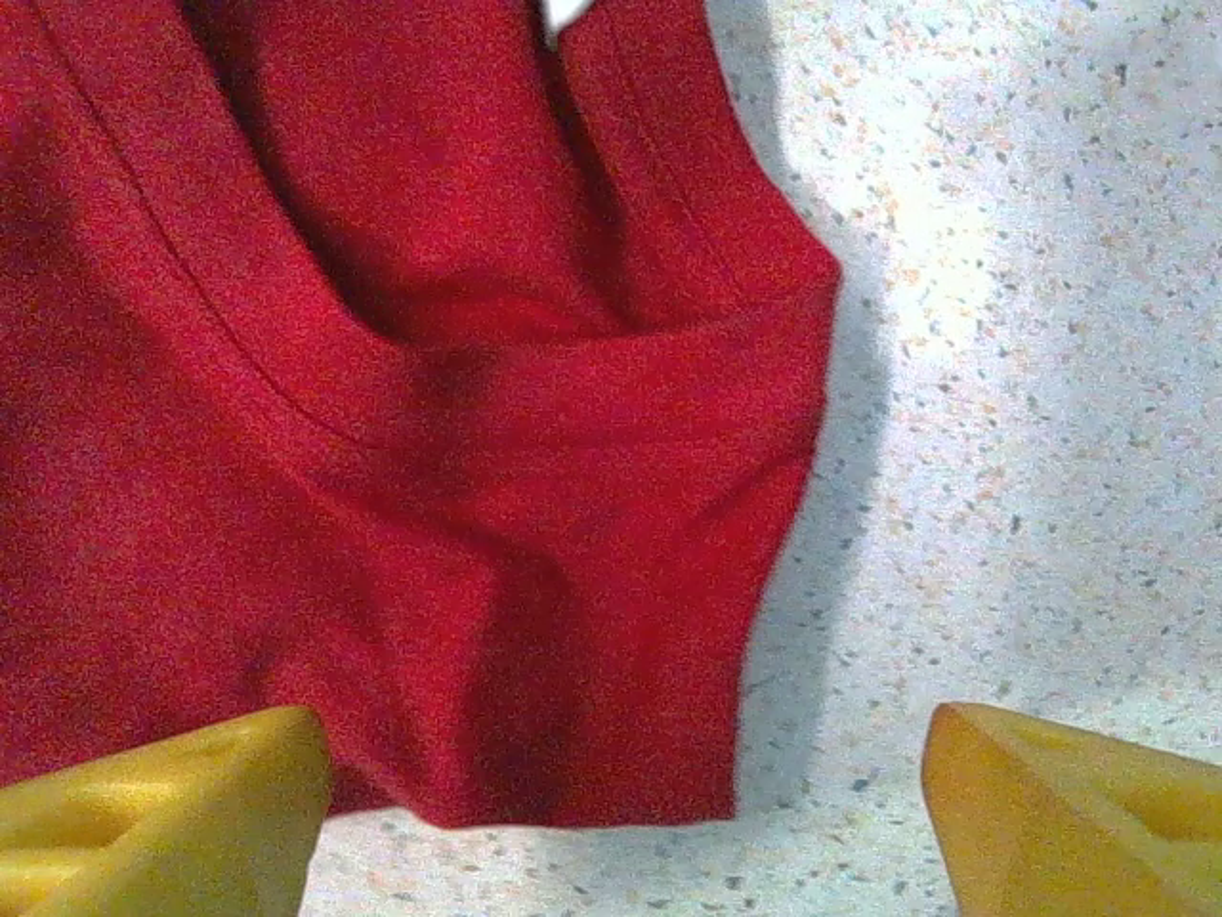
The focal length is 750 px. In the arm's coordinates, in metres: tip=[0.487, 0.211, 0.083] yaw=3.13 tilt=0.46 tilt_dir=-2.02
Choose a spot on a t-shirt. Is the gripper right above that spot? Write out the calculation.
T-shirt: at (417, 319)
Spot straight below the gripper: (566, 631)
Error right in the picture: about -0.027 m
Error up in the picture: about 0.061 m
Picture right, in the arm's axes = (cos(yaw), sin(yaw)) = (cos(3.13), sin(3.13)) = (-1.000, 0.012)
Picture up, in the arm's axes = (-sin(yaw), cos(yaw)) = (-0.012, -1.000)
Move = error right * picture right + error up * picture up = -0.027 * (-1.000, 0.012) + 0.061 * (-0.012, -1.000) = (0.026, -0.061) m
New position = tip + move = (0.487, 0.211) + (0.026, -0.061) = (0.513, 0.150) m
Distance to move = sqrt(0.026^2 + (-0.061)^2) = 0.066 m
Lined up (within 0.02 m)? 0.066 >= 0.02, so no
